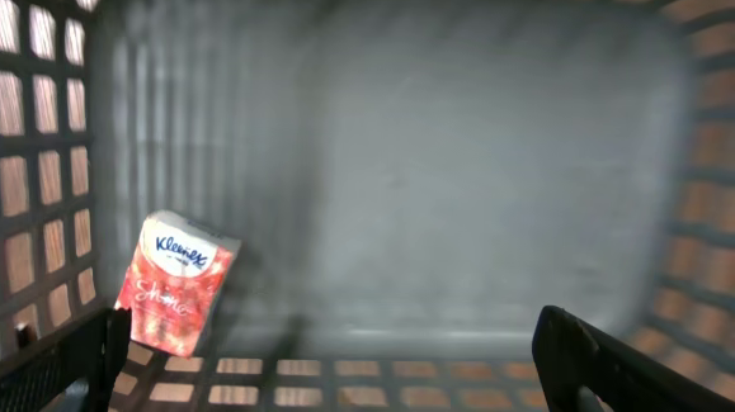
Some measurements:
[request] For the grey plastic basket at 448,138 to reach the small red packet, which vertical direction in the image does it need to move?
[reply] Down
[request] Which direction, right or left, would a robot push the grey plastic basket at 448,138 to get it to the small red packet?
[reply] Left
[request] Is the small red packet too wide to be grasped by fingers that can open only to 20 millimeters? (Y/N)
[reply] Y
